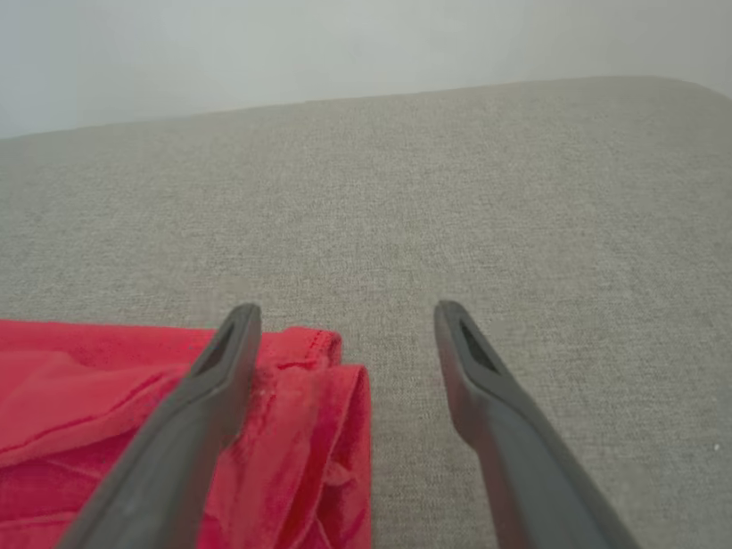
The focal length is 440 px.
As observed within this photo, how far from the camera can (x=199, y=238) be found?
0.226 metres

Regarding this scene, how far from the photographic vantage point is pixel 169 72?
1.667 ft

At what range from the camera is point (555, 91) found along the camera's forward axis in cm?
34.9

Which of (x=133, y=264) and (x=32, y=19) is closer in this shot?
(x=133, y=264)

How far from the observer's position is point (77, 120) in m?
0.540

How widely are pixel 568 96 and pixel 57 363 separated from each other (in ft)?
1.193

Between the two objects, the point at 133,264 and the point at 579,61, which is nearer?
the point at 133,264

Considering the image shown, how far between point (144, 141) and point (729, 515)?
38.8cm

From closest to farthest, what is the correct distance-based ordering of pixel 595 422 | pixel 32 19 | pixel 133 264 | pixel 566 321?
pixel 595 422, pixel 566 321, pixel 133 264, pixel 32 19

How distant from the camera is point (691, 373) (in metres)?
0.155

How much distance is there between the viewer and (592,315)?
0.577 feet

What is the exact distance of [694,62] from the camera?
0.501 m

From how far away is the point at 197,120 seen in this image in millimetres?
363

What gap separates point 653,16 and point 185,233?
1.753ft

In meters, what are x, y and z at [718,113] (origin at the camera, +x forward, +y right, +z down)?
(0.308, 0.247, -0.113)

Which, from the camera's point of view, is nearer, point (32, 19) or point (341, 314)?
point (341, 314)

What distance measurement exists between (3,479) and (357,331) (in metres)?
0.132

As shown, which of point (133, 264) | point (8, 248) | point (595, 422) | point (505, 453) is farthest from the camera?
point (8, 248)

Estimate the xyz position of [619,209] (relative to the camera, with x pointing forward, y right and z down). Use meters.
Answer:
(0.223, 0.128, -0.033)

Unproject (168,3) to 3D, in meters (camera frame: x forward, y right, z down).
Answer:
(0.465, -0.207, -0.284)

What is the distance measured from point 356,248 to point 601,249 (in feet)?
0.373

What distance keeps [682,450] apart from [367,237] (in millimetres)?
151

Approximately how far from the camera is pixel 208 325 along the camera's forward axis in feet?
0.603
